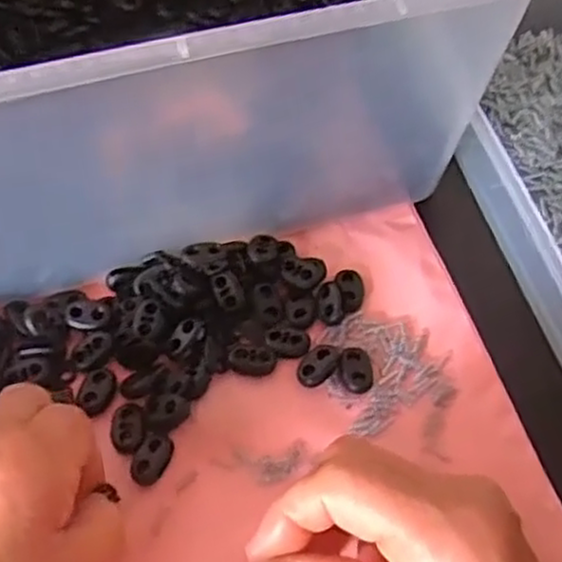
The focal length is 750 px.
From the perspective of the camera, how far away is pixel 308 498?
0.24 m

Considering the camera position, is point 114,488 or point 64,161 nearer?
point 114,488

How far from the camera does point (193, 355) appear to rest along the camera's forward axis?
1.105 feet

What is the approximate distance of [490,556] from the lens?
209 mm

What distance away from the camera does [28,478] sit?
0.23 meters

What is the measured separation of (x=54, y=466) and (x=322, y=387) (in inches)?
5.08

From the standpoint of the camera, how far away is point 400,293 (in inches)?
14.08

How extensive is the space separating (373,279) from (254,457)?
0.341 feet

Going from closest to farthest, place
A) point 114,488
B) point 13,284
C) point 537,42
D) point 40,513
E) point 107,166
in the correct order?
point 40,513
point 114,488
point 13,284
point 107,166
point 537,42

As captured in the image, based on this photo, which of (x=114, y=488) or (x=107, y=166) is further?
(x=107, y=166)

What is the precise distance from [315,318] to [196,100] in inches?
5.45

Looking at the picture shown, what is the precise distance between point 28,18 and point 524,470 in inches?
14.47

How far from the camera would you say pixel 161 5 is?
465 mm

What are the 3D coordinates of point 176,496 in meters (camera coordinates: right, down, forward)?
(-0.043, 0.090, 0.313)

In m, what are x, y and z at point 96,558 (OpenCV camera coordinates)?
(-0.060, 0.090, 0.246)

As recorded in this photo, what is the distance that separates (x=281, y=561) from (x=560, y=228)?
219mm

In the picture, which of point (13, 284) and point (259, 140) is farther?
point (259, 140)

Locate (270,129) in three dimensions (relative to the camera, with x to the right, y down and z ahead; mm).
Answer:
(-6, -79, 391)

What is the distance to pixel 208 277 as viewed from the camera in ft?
1.13

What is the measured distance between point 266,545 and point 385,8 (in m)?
0.19

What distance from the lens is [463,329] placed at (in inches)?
13.54

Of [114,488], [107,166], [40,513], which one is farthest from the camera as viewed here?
[107,166]

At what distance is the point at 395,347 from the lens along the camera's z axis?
0.34 metres
